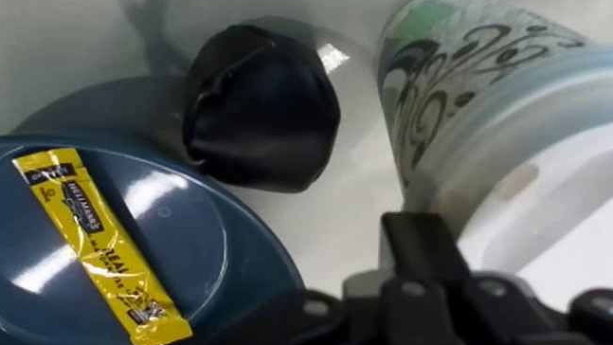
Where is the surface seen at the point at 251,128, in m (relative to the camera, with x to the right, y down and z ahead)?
(-0.017, -0.014, 0.221)

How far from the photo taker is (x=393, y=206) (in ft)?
1.001

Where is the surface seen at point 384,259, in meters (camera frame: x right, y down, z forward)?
(0.018, 0.020, 0.158)

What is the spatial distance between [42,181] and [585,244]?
0.195 meters

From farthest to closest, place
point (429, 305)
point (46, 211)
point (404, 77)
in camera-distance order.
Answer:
point (46, 211) → point (404, 77) → point (429, 305)

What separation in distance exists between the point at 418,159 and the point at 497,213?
3.5cm

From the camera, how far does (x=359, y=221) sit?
30.7cm

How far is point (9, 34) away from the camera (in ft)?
0.801

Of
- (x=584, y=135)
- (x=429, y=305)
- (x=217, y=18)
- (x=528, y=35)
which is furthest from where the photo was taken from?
(x=217, y=18)

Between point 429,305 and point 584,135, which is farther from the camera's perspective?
point 584,135

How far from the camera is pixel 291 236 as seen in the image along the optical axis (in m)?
0.307

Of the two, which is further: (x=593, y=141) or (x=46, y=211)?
(x=46, y=211)

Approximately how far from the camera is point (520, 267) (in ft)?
0.562

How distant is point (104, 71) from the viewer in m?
0.255

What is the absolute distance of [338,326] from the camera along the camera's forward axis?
11.7cm

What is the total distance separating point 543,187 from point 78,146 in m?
0.126

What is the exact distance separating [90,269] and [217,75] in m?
0.116

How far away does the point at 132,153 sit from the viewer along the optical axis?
8.03 inches

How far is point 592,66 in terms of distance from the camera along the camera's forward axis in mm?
159

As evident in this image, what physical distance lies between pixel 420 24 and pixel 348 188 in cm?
8.6

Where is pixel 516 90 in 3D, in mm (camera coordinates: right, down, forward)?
(49, -19, 163)

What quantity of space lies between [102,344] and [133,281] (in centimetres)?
4.7
